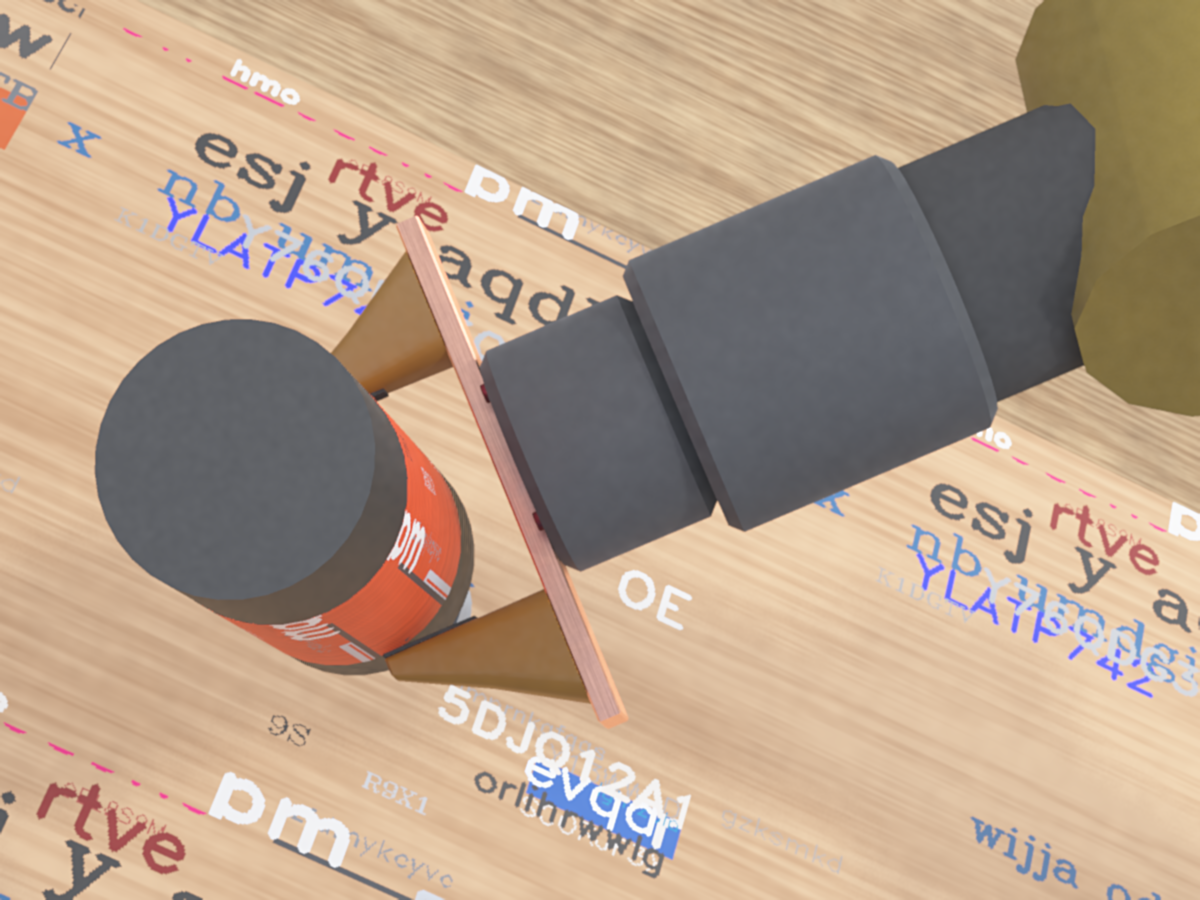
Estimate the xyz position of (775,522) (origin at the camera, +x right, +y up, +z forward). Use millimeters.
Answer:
(66, -27, 1199)

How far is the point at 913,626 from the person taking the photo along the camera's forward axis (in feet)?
3.919

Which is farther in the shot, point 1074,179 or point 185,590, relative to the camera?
point 1074,179

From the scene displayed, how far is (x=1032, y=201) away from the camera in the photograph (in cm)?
74.4

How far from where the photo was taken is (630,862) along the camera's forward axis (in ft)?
3.541

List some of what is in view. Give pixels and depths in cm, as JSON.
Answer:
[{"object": "bottle", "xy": [282, 496], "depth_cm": 66.3}]

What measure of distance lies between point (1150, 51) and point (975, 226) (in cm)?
5.9

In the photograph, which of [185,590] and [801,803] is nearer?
[185,590]

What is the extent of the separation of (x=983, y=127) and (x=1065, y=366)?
2009mm

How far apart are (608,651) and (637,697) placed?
2.0 cm

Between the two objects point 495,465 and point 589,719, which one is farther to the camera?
point 589,719

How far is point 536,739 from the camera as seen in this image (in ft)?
3.593

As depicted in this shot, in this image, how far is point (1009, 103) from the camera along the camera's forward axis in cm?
277.9

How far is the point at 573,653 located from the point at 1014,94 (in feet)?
6.876

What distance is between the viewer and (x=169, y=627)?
106.4cm

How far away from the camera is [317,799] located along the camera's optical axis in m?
1.046

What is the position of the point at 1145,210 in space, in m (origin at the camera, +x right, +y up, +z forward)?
(0.124, 0.055, 0.724)

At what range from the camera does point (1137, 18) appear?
2.475 ft
